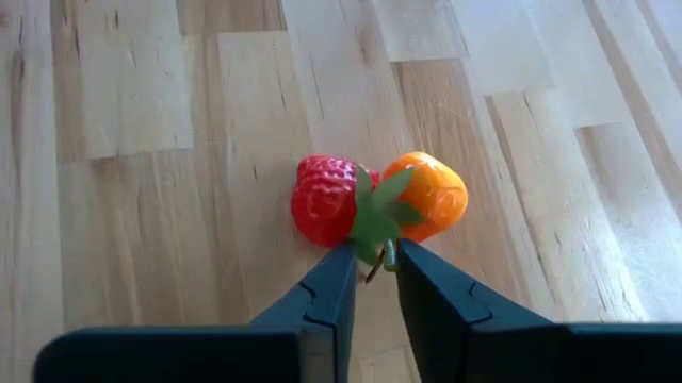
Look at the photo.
Prompt: How far back from the lens is the red strawberry located at [324, 200]? Answer in inches. Roughly is fine.
Response: about 4 in

Prompt: Estimate how far from the lens the small orange fruit located at [428, 196] is. Answer in inches. Roughly is fine.
Response: about 4 in

Prompt: How much distance separates the camera from the surface at [417, 64]? Answer in inches. Roughly is fine.
Response: about 6 in

Prompt: Is the surface at [585, 76] nearer to the point the photo was taken from than the surface at [215, 167]?
Response: no

Prompt: From the camera, how far is the surface at [380, 23]? Answer in inches. Roughly is fine.
Response: about 6 in

Prompt: Tell me the distance from the camera to the surface at [360, 360]. Answer in inches. Roughly is fine.
Response: about 5 in

